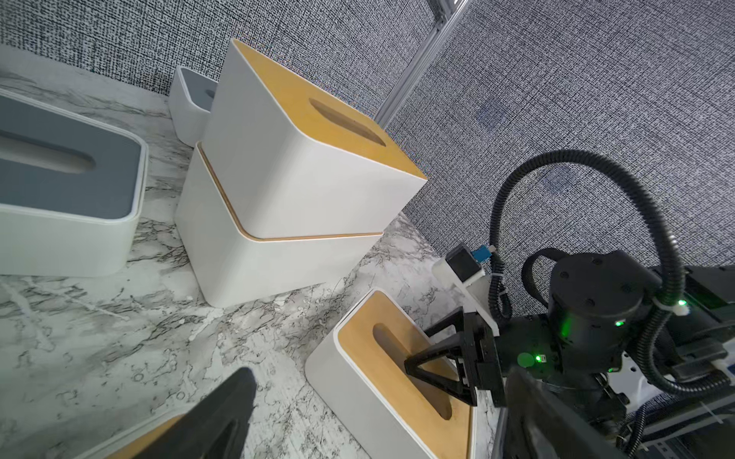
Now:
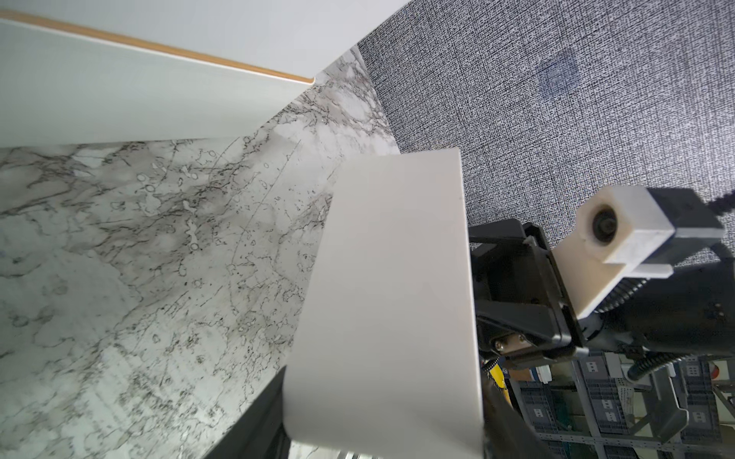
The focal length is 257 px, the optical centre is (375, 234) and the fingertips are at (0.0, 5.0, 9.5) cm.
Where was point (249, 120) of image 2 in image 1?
[344, 268]
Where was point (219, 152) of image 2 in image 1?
[332, 289]
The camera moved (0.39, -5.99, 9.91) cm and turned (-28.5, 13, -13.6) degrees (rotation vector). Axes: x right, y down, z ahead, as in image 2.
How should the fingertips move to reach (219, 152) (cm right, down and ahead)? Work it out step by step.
Same point in image 1: (332, 289)
Lens distortion: small
With the camera's turn undone = (332, 289) rotated by (28.5, -13, 13.6) degrees = (269, 137)
Shift in x = 269 - 219 = 50 px
Pixels from centre = 269 - 375 = -106 px
Depth = (focal length · move right - pixels from centre · move ahead) / shift = (257 · 0.39 - (-106) · 9.91) / 50 = (100.23 - (-1050.46)) / 50 = 1150.69 / 50 = 23.0 cm
Right of the camera ≈ -14.0 cm
Down from the camera ≈ -6.8 cm
From the fingertips = (right, down, depth) - fingertips = (-14.0, -6.8, 23.0) - (0.0, 5.0, 9.5) = (-14.0, -11.8, 13.5) cm
If I closed now, would that point be between the fingertips? no
